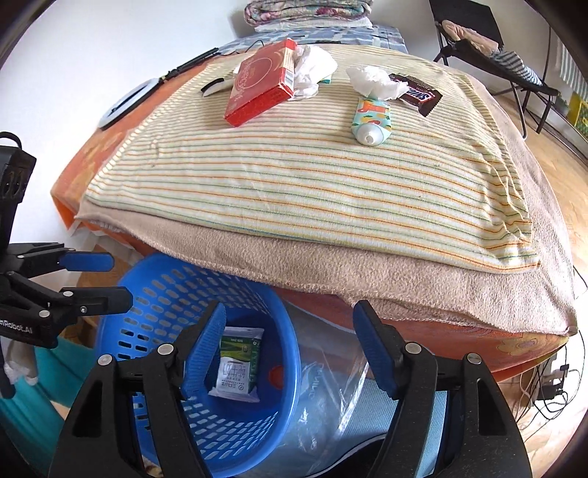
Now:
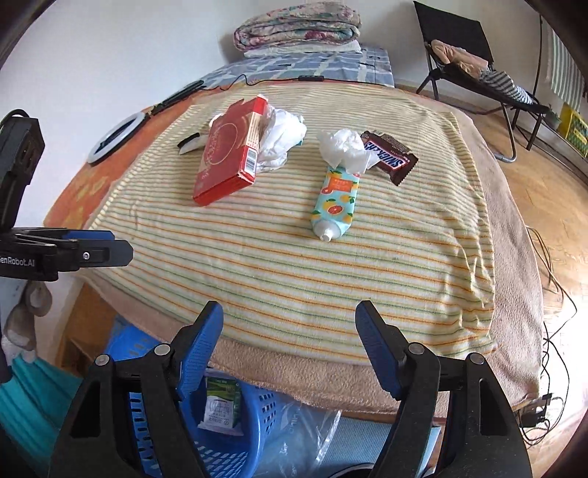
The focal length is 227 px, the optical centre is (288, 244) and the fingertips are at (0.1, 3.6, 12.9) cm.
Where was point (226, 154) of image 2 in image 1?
[261, 77]
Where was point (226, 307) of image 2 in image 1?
[266, 206]
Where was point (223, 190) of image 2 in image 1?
[260, 104]
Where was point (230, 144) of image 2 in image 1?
[265, 71]
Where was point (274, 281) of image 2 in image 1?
[319, 178]
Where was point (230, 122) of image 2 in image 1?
[262, 57]
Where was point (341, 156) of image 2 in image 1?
[372, 85]
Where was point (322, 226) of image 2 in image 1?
[364, 130]
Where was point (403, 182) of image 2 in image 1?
[430, 115]
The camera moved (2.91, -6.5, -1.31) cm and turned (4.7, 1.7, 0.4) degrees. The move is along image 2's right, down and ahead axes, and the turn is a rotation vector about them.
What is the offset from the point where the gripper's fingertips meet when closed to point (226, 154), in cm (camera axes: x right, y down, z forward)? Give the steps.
Match in image 1: (261, 77)
Lens distortion: too large to triangulate
Depth ≈ 21.2 cm
Right of the camera ≈ -6.3 cm
Down from the camera ≈ -9.2 cm
From the fingertips = (right, down, depth) − fingertips = (-6.3, -9.2, 21.2) − (0.1, 3.6, 12.9) = (-6.4, -12.8, 8.3) cm
Between the fingers? no
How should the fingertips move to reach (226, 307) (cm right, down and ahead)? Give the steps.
Match in image 1: (266, 206)
Lens distortion: small
Without the rotation = (266, 206) rotated by (-4.7, -1.7, -0.4) degrees = (259, 225)
Shift in y = 225 − 307 = -82 px
Pixels from centre = 225 − 244 = -19 px
Depth = (focal length × move down − pixels from centre × move ahead) ÷ shift = (227 × (-6.5) − (-19) × (-1.31)) ÷ (-82) = (-1475.5 − 24.89) ÷ (-82) = -1500.39 ÷ (-82) = 18.3 cm
Right of the camera ≈ -5.3 cm
Down from the camera ≈ 5.4 cm
From the fingertips = (right, down, depth) − fingertips = (-5.3, 5.4, 18.3) − (0.1, 3.6, 12.9) = (-5.4, 1.8, 5.4) cm
Between the fingers? no
